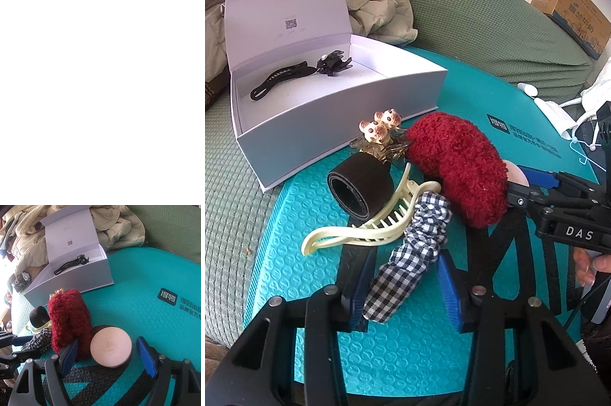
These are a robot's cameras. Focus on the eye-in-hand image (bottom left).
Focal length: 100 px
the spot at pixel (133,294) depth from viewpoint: 17.2 centimeters.
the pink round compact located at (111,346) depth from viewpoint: 10.1 centimeters.
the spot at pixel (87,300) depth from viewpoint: 19.1 centimeters.
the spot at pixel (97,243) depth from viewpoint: 31.3 centimeters.
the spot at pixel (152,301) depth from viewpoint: 15.0 centimeters.
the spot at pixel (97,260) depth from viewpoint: 32.3 centimeters.
